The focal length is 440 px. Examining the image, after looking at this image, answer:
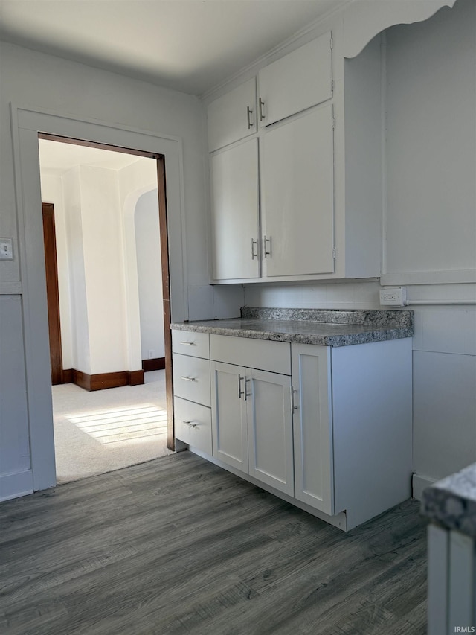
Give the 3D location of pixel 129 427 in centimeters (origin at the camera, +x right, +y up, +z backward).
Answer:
(-87, -89, -355)

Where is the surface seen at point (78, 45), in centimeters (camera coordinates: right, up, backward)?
(-85, 145, -235)

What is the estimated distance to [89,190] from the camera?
492cm

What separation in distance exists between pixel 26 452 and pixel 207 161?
2149mm

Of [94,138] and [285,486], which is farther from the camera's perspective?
[94,138]

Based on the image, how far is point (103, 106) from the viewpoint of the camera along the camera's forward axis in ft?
8.66

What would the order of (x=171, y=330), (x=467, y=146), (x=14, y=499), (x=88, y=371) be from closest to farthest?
1. (x=467, y=146)
2. (x=14, y=499)
3. (x=171, y=330)
4. (x=88, y=371)

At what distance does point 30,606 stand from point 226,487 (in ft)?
3.61

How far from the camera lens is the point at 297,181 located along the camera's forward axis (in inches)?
92.2

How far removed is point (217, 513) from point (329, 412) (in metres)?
0.80

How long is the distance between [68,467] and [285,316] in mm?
1671

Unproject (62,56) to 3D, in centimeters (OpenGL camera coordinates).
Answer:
(-98, 146, -247)

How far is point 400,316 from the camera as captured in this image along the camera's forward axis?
2174 mm

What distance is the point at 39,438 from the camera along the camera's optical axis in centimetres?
244

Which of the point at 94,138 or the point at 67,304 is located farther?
the point at 67,304

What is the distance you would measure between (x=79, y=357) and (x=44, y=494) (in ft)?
9.91

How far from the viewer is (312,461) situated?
1940 mm

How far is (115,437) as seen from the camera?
3309 millimetres

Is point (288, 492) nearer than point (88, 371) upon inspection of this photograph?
Yes

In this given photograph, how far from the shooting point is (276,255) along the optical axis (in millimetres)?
2529

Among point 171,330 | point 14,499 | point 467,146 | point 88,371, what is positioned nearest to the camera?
point 467,146

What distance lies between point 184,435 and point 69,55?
2.35 meters

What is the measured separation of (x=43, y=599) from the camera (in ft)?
5.18
